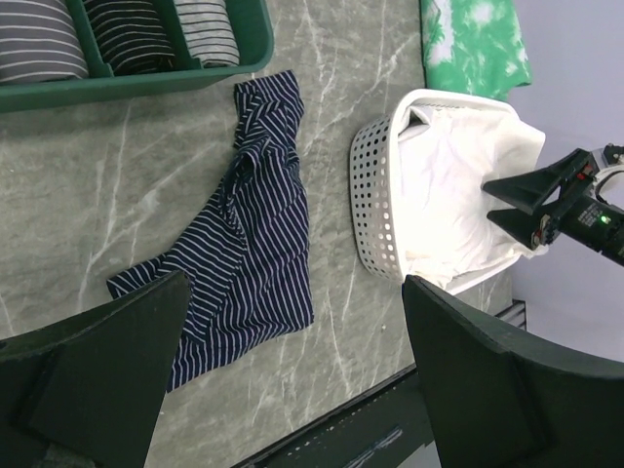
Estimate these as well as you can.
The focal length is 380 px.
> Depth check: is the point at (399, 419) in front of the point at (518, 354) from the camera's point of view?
no
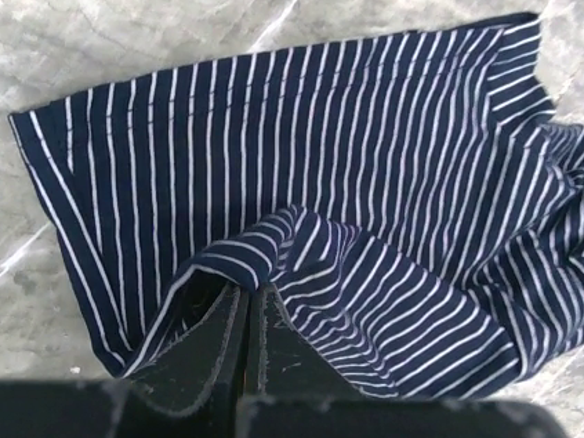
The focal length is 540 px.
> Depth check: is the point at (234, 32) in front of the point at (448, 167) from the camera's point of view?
yes
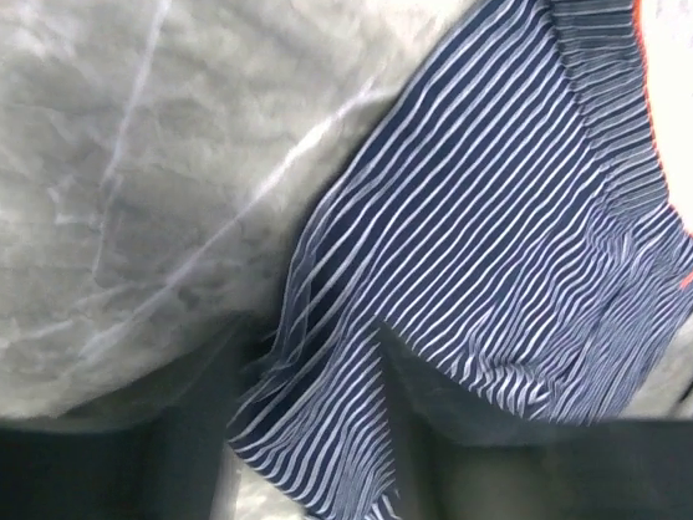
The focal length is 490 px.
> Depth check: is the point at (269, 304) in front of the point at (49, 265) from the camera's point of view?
no
